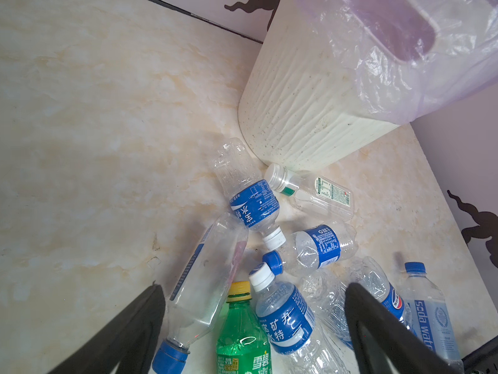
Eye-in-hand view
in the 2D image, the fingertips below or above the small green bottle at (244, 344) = above
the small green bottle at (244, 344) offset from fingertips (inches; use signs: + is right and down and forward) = (-0.3, 6.5, 2.6)
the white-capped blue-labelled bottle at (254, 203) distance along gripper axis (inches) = 7.1
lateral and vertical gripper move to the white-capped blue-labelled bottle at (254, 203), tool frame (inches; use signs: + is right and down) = (0.2, 2.7)
